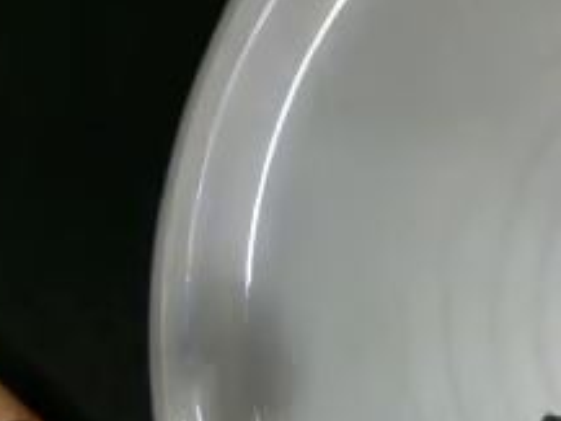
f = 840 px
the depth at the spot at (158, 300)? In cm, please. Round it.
12
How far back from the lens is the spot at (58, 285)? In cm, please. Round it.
12
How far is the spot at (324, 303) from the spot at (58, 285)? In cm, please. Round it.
4
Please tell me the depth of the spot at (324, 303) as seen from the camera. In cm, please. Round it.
13
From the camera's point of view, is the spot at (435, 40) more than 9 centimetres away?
yes
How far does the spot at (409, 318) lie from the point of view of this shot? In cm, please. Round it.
13
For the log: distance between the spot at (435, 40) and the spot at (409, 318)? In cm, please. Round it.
4
